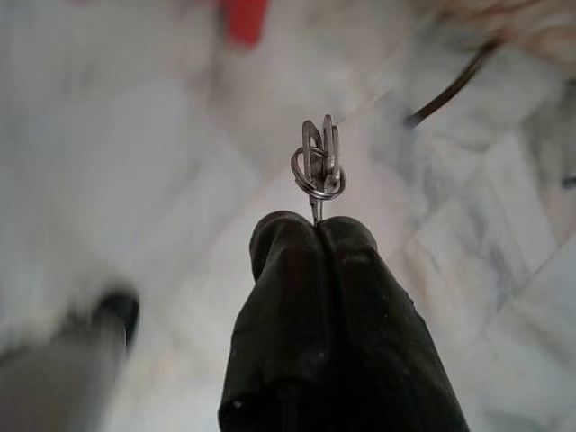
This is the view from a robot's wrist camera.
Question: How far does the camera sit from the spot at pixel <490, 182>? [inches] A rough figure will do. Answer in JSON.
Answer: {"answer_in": 32}

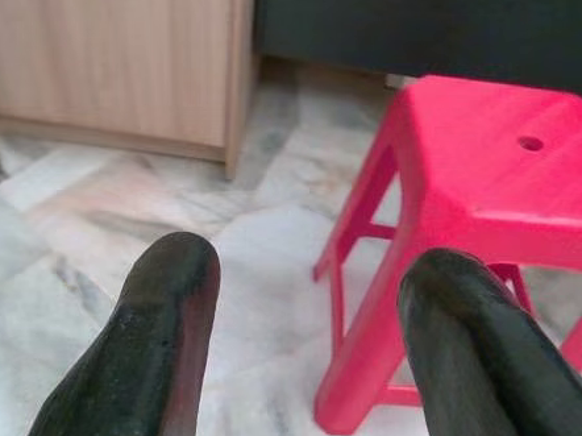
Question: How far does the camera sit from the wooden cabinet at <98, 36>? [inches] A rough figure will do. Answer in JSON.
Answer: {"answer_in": 37}

